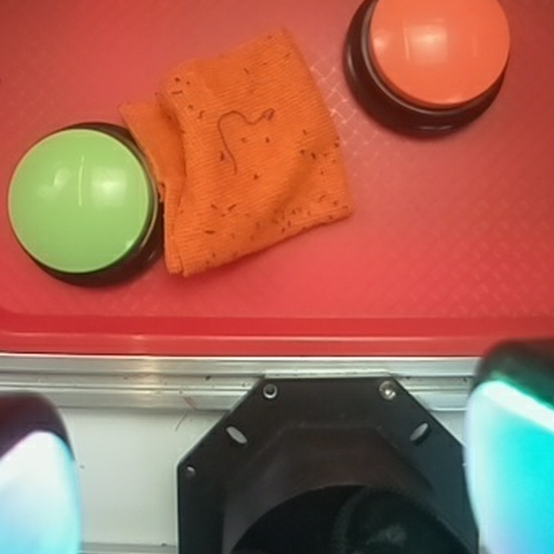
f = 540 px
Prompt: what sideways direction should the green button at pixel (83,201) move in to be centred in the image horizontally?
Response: right

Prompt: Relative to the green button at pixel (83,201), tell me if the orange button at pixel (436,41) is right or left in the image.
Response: right

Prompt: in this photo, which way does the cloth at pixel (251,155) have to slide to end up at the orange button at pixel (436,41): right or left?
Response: right

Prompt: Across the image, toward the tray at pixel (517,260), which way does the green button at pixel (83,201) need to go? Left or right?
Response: right

